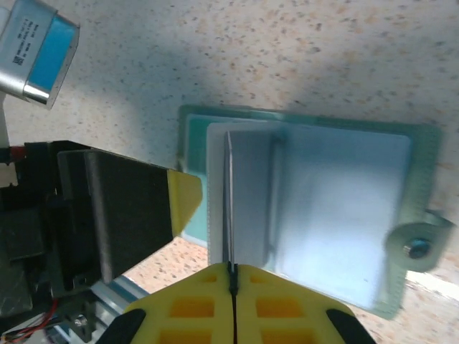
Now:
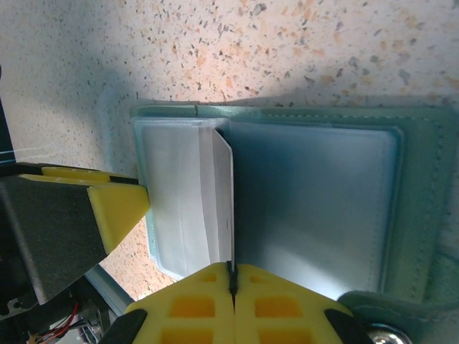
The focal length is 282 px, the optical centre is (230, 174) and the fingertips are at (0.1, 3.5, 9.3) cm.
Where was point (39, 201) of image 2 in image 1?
[125, 176]
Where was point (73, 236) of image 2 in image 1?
[148, 215]
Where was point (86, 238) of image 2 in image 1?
[158, 218]
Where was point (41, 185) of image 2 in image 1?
[128, 161]
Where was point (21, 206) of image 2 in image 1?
[108, 178]
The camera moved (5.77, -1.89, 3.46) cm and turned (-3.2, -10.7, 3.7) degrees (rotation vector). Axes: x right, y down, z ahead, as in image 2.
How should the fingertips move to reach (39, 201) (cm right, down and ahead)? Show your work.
In image 1: (125, 176)
Lens distortion: small
Without the rotation = (125, 176) rotated by (3.2, 10.7, -3.7) degrees = (181, 165)
Parallax in x = 181 - 39 = 142 px
Pixels from centre = 181 - 230 = -49 px
Depth = (focal length × move right - pixels from centre × move ahead) / parallax = (282 × 5.77 - (-49) × 3.46) / 142 = (1627.14 - (-169.54)) / 142 = 1796.68 / 142 = 12.7 cm
Right of the camera = (x - centre x) × depth / focal length = (39 - 230) × 12.7 / 282 = -8.6 cm
Down from the camera = (y - centre y) × depth / focal length = (201 - 174) × 12.7 / 282 = 1.2 cm
Offset = (right, down, depth) - fingertips = (-8.6, 1.2, 12.7) - (0.1, 3.5, 9.3) = (-8.7, -2.3, 3.4) cm
Between the fingers? no
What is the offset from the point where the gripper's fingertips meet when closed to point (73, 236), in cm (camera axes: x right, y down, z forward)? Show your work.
In image 1: (148, 215)
Lens distortion: small
Without the rotation = (148, 215) rotated by (3.2, 10.7, -3.7) degrees = (205, 201)
Parallax in x = 205 - 73 = 132 px
Pixels from centre = 205 - 230 = -25 px
Depth = (focal length × move right - pixels from centre × move ahead) / parallax = (282 × 5.77 - (-25) × 3.46) / 132 = (1627.14 - (-86.5)) / 132 = 1713.64 / 132 = 13.0 cm
Right of the camera = (x - centre x) × depth / focal length = (73 - 230) × 13.0 / 282 = -7.2 cm
Down from the camera = (y - centre y) × depth / focal length = (236 - 174) × 13.0 / 282 = 2.9 cm
Offset = (right, down, depth) - fingertips = (-7.2, 2.9, 13.0) - (0.1, 3.5, 9.3) = (-7.3, -0.6, 3.7) cm
Between the fingers? no
